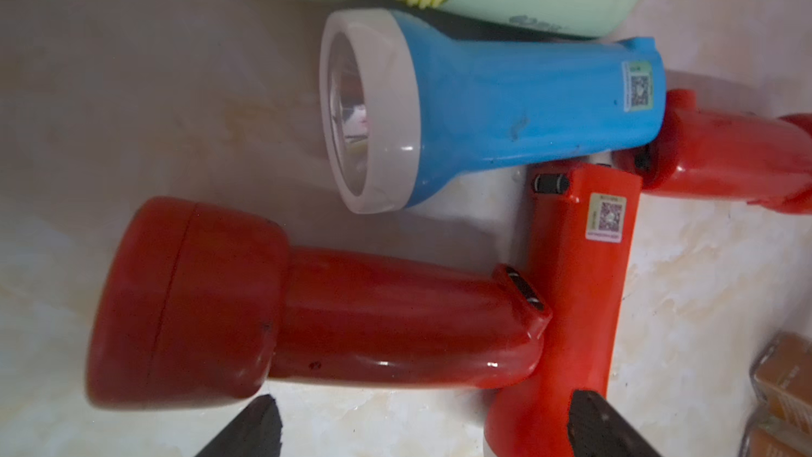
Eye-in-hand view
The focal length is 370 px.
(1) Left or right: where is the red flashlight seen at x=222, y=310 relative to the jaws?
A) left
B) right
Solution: A
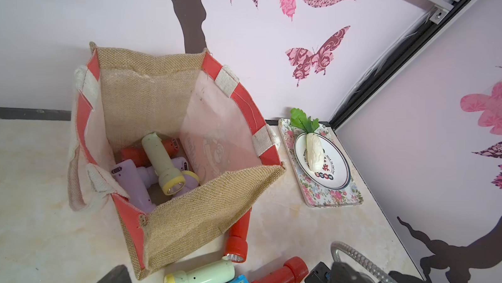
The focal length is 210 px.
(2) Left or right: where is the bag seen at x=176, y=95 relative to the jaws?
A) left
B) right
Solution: A
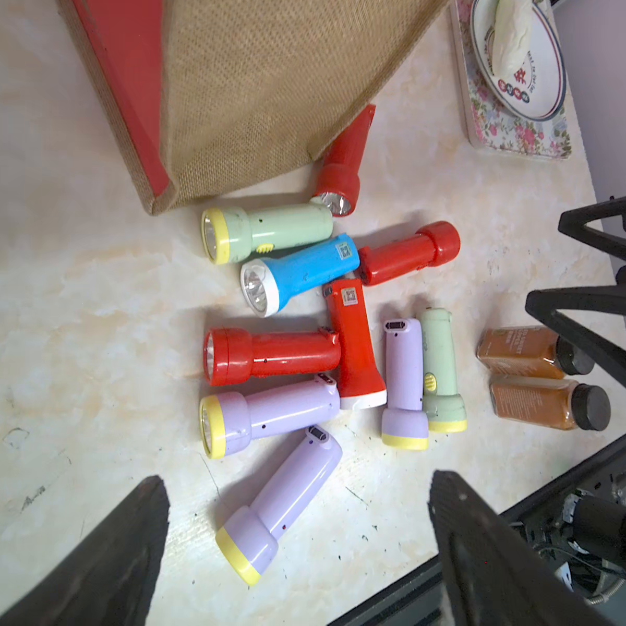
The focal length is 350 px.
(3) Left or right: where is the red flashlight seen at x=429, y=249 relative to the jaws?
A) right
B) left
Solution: A
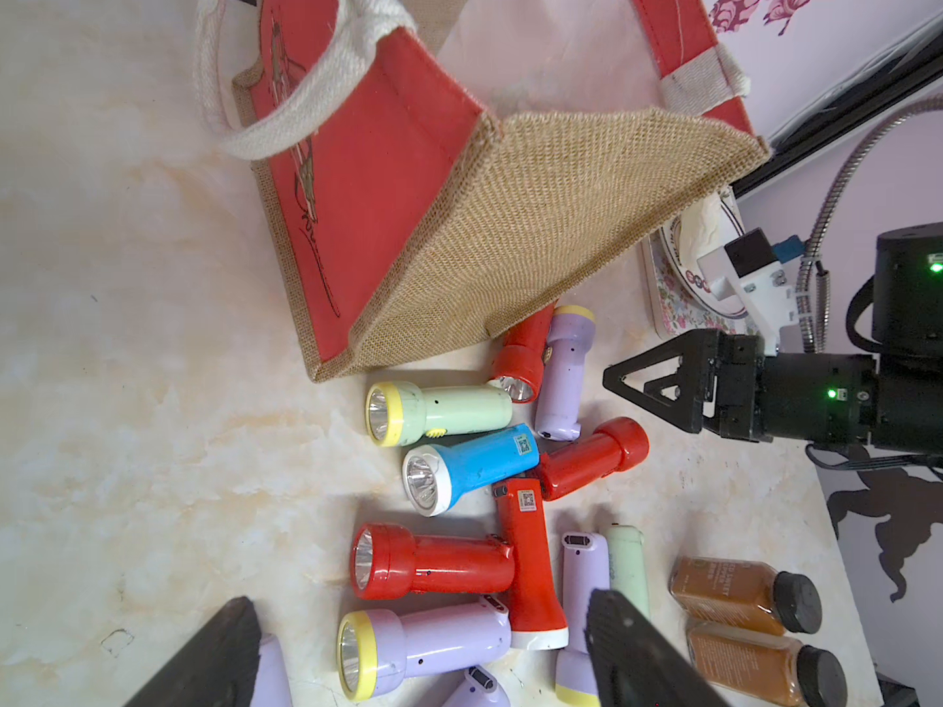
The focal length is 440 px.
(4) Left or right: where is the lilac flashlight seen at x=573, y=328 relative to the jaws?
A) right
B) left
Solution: A
